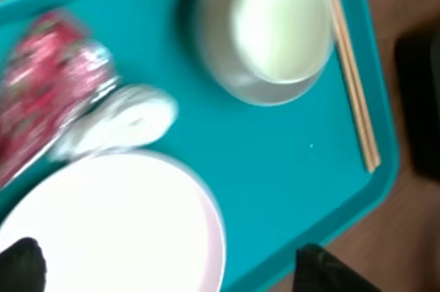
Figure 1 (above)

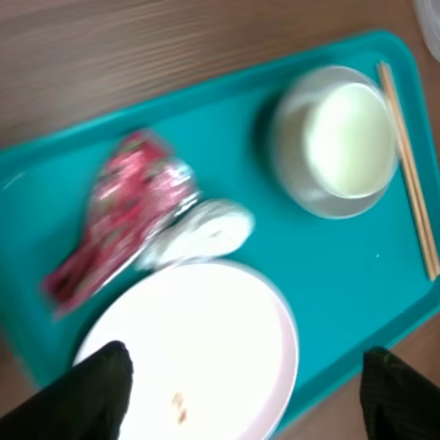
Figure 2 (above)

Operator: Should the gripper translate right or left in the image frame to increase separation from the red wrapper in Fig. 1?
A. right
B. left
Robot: A. right
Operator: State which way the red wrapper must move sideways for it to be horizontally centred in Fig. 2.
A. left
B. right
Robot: B. right
